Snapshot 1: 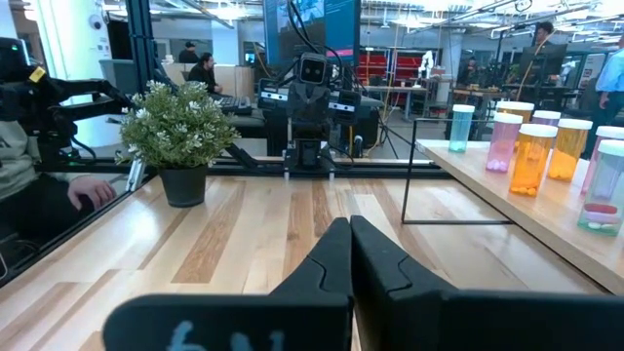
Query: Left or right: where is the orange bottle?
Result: right
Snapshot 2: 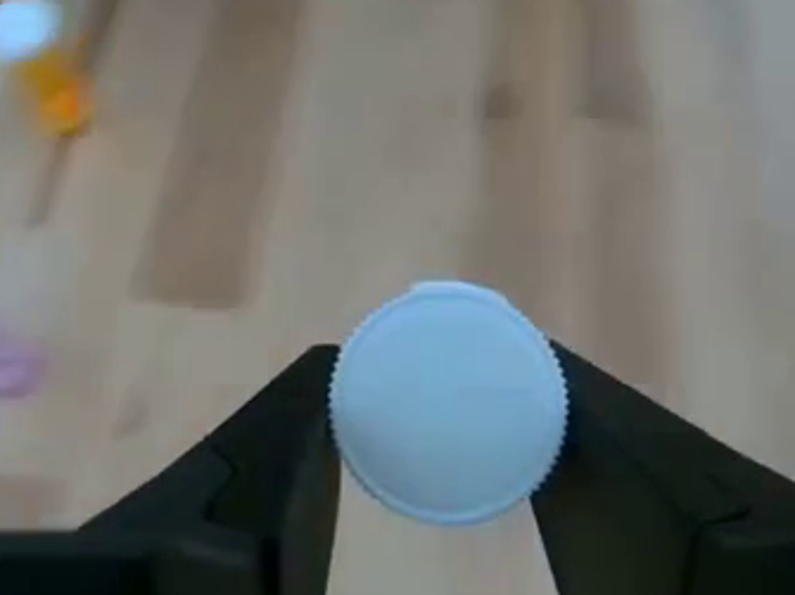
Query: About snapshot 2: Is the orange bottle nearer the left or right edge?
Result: left
